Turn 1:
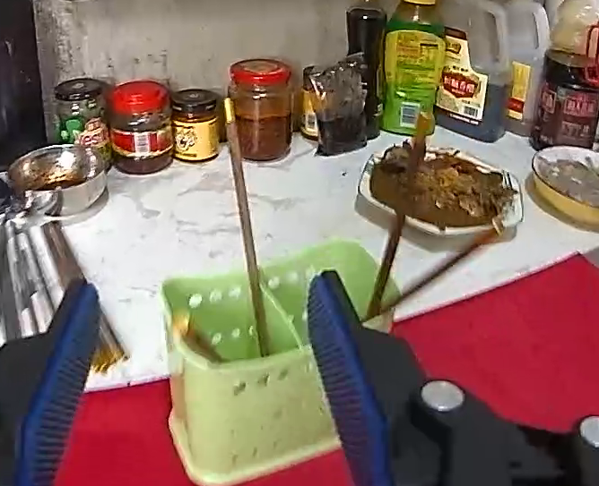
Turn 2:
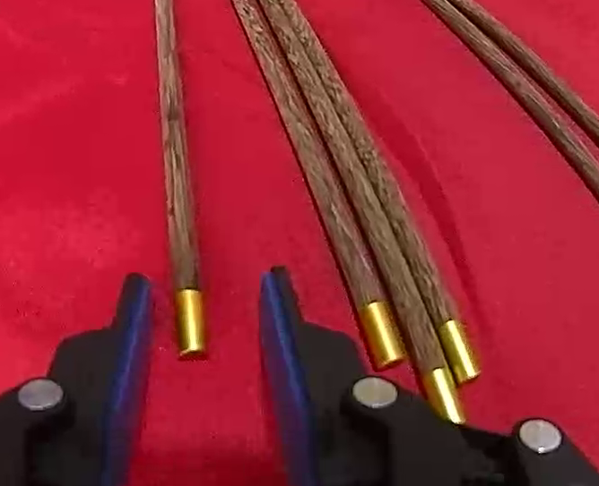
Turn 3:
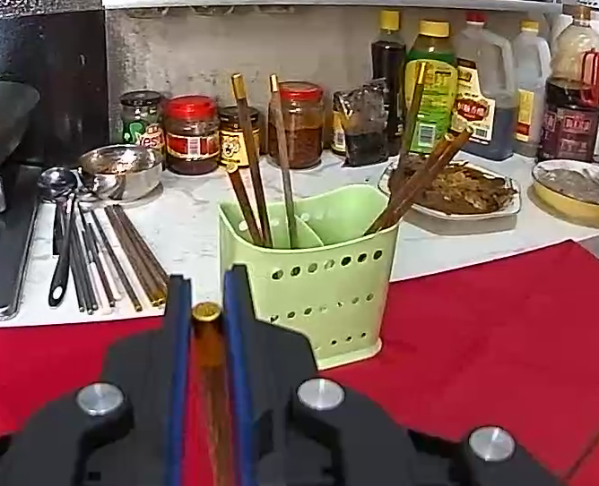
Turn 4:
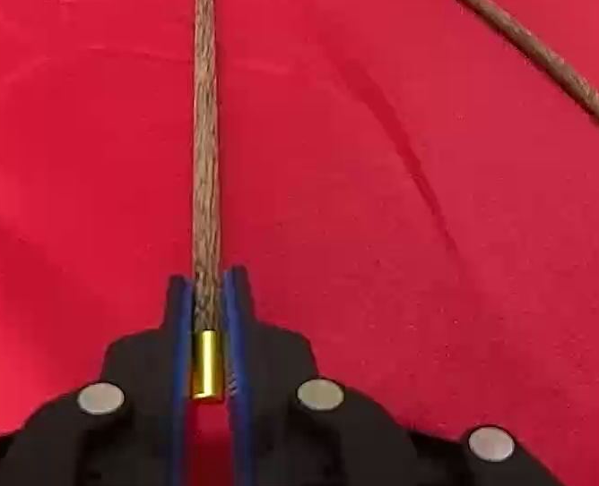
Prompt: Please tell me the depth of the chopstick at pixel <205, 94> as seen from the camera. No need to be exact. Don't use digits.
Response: sixteen centimetres

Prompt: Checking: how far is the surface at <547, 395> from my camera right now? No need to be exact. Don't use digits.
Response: thirteen centimetres

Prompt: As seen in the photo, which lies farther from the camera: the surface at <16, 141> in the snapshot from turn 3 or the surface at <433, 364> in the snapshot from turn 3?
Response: the surface at <16, 141> in the snapshot from turn 3

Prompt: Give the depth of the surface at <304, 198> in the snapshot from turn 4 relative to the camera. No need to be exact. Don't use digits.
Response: fifteen centimetres

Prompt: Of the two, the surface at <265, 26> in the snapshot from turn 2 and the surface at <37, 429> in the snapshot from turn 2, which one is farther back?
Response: the surface at <265, 26> in the snapshot from turn 2

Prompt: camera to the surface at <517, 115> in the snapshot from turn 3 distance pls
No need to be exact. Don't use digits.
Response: ninety-eight centimetres

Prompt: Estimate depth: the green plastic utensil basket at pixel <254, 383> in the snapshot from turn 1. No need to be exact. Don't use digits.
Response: thirty-one centimetres

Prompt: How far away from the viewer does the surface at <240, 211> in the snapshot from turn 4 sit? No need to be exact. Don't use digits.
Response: fifteen centimetres

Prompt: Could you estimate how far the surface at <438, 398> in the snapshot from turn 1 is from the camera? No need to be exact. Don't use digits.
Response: eight centimetres

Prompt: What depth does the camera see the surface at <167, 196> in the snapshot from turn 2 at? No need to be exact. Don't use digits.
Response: fifteen centimetres

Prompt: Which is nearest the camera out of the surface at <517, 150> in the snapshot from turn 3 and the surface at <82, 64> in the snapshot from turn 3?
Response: the surface at <82, 64> in the snapshot from turn 3

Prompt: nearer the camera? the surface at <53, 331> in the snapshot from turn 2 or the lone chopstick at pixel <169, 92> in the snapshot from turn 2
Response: the surface at <53, 331> in the snapshot from turn 2

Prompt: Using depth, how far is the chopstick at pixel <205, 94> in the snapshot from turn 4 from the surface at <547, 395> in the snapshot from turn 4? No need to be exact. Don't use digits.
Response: thirteen centimetres

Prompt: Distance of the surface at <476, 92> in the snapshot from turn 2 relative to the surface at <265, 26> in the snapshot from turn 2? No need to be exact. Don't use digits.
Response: eight centimetres

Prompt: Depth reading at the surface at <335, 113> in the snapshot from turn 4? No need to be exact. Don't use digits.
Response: seventeen centimetres

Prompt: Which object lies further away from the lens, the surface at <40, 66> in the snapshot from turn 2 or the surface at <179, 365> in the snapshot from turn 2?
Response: the surface at <40, 66> in the snapshot from turn 2

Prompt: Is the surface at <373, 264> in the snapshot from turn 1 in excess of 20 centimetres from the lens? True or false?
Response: true

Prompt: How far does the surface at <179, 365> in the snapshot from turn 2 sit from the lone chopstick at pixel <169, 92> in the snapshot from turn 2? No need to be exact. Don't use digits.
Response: nine centimetres

